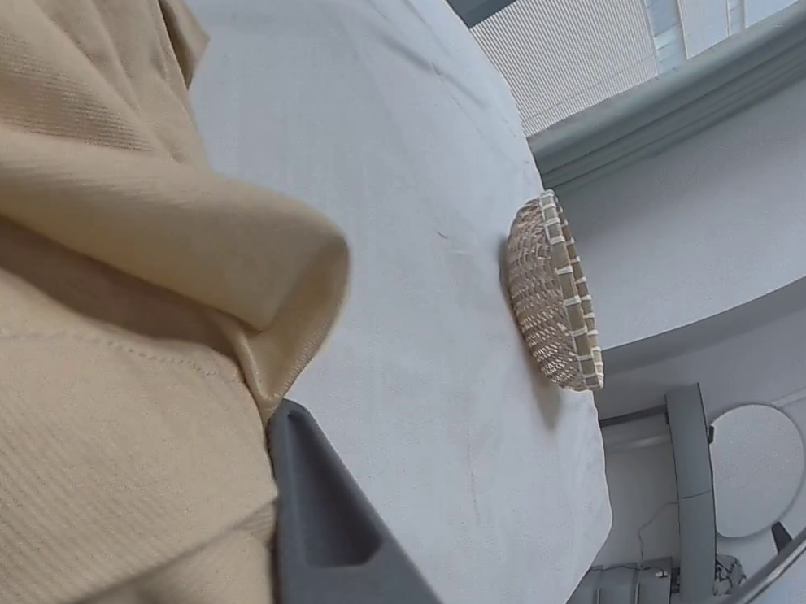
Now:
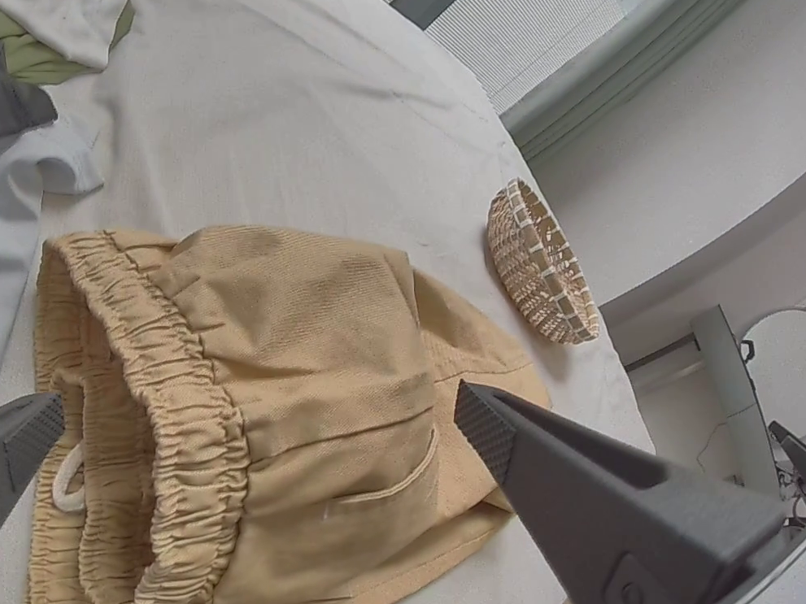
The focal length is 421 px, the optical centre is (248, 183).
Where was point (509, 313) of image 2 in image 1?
[514, 339]
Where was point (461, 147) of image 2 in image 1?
[489, 149]
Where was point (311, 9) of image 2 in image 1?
out of view
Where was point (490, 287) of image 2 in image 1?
[501, 305]
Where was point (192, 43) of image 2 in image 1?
out of view
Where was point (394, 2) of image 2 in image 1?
out of view
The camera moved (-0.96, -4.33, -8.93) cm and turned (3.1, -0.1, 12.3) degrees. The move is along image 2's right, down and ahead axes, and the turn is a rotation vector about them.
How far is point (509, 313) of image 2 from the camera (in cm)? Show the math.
In image 1: (514, 339)
Lens distortion: too large to triangulate
Depth ≈ 50.5 cm
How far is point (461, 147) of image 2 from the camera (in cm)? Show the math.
In image 1: (489, 149)
Lens distortion: too large to triangulate
Depth ≈ 80.0 cm
